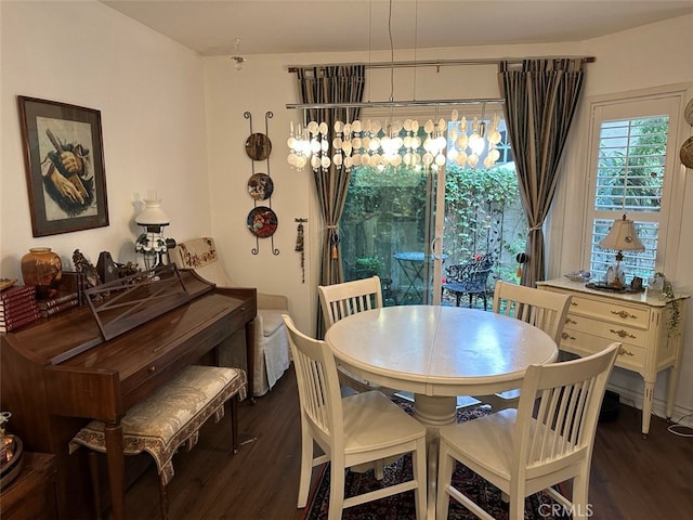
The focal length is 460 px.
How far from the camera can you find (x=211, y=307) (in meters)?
2.85

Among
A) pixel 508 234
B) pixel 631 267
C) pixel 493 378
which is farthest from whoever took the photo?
pixel 508 234

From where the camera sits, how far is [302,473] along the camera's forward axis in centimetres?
223

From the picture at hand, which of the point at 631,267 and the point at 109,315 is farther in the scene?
the point at 631,267

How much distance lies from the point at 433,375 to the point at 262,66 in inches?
121

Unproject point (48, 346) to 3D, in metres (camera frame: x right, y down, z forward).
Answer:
(-1.22, 0.35, 1.90)

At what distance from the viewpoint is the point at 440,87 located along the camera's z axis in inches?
145

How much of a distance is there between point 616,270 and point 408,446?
6.70 feet

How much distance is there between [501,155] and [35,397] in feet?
11.5

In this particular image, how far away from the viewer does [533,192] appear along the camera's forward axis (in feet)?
11.8

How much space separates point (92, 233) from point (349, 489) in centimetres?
204

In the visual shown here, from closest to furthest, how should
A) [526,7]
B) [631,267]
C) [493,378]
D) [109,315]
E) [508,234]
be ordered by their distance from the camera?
1. [493,378]
2. [109,315]
3. [526,7]
4. [631,267]
5. [508,234]

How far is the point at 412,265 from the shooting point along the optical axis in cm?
410

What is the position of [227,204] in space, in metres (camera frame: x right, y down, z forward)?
(-1.06, -0.50, 4.14)

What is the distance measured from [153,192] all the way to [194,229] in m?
0.70

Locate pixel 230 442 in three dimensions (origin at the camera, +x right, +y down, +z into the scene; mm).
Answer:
(-702, 1100, 2793)

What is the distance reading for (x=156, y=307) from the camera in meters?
2.55

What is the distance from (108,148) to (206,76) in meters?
1.45

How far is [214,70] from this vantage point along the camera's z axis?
395cm

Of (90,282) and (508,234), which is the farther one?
(508,234)

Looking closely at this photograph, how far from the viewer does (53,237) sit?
8.04ft

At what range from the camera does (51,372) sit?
179 cm

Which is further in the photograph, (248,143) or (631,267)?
(248,143)
